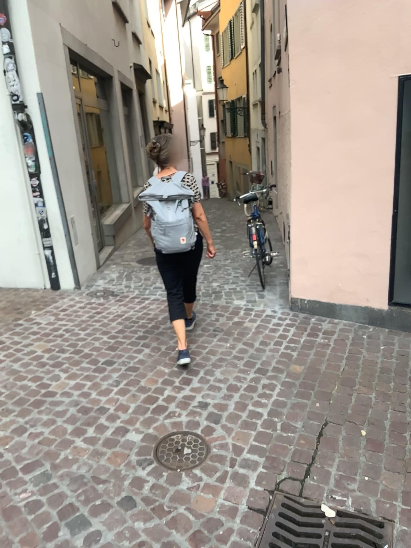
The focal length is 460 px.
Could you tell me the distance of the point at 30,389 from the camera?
2967 mm

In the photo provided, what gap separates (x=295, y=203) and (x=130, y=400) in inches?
80.6

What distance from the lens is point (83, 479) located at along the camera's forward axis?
2.21 metres

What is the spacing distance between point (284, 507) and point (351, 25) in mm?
3062

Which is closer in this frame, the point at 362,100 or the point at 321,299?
the point at 362,100

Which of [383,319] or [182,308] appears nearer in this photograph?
[182,308]

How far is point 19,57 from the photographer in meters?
4.32

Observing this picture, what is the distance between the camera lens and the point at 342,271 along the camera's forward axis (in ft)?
12.3

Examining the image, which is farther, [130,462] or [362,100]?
[362,100]

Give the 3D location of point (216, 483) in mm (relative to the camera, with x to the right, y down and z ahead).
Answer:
(56, 1031, 2197)

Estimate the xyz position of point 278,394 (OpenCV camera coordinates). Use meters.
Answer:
(0.46, 0.78, 2.87)

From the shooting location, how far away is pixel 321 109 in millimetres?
3471

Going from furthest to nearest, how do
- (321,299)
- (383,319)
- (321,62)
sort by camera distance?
(321,299), (383,319), (321,62)

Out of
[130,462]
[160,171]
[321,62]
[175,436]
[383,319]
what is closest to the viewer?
[130,462]

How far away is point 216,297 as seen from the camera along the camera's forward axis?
4.44m

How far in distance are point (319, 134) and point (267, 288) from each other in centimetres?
165

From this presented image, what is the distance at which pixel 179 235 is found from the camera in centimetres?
302

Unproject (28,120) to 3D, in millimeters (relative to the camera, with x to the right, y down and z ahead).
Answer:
(-1735, -1454, 4512)

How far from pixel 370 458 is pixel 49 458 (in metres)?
1.63

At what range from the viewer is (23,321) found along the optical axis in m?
4.01

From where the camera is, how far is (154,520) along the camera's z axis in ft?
6.55

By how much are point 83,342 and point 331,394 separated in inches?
74.9

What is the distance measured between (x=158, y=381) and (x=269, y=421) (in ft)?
2.65
